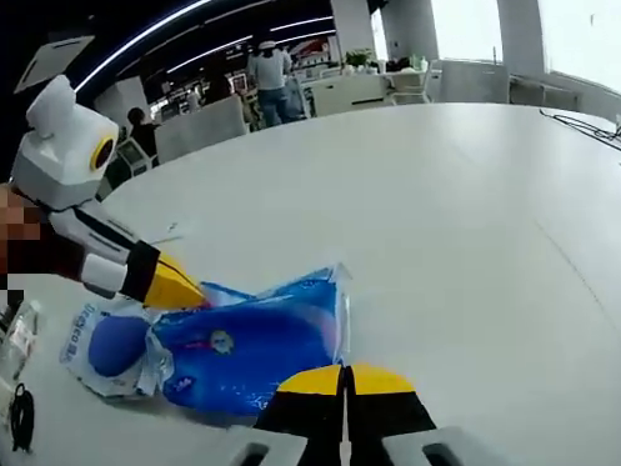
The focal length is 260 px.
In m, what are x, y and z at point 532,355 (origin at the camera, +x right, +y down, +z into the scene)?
(0.145, 0.080, 0.113)

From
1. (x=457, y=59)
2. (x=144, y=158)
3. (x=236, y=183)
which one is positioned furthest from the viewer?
(x=457, y=59)

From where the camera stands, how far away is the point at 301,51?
4.559 meters

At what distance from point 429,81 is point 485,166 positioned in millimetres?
2477

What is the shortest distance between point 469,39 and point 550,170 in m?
3.378

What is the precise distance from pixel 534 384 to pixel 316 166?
0.422 metres

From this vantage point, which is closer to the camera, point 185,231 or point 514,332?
point 514,332

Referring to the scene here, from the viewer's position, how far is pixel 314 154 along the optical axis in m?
0.499

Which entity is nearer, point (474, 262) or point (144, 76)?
point (474, 262)

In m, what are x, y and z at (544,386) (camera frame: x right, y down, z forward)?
(0.143, 0.095, 0.093)

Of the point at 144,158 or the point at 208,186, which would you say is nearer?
the point at 208,186

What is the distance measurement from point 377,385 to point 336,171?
14.15 inches

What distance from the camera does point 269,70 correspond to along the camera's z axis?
2.112 metres

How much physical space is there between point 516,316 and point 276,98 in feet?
8.353

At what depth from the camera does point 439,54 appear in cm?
305.1

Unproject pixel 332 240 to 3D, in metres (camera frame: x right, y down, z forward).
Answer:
(0.023, 0.007, 0.267)

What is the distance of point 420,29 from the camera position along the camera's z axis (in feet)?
10.786

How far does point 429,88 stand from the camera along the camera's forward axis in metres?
2.234

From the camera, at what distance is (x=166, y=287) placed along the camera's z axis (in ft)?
0.514

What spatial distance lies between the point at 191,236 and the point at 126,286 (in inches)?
8.80

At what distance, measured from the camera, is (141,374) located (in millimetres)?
143

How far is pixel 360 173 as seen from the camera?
15.03 inches

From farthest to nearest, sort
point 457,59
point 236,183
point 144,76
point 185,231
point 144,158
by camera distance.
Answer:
point 144,76 → point 457,59 → point 144,158 → point 236,183 → point 185,231
